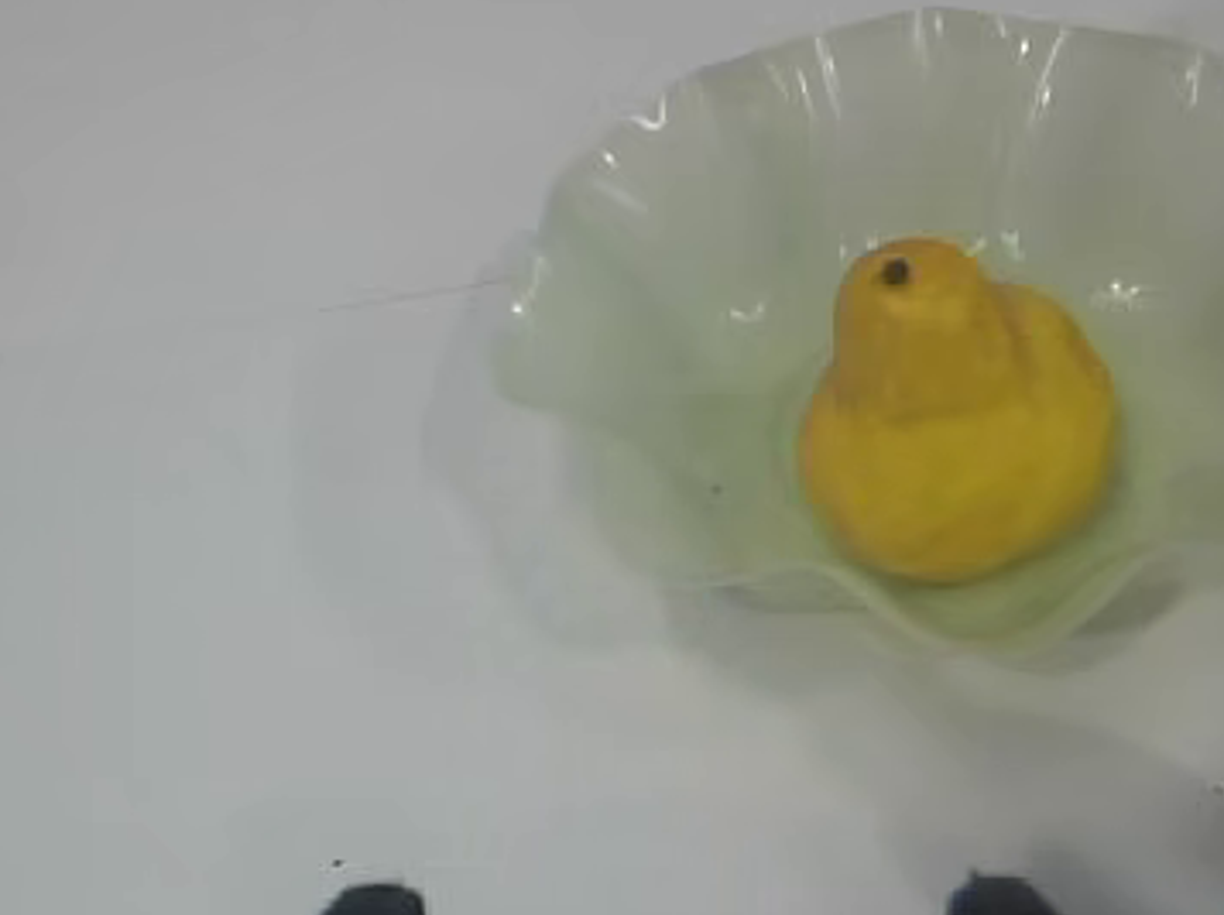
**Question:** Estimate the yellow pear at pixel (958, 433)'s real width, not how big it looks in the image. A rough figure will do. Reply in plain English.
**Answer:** To grasp the yellow pear at pixel (958, 433), the gripper must open about 7 cm.

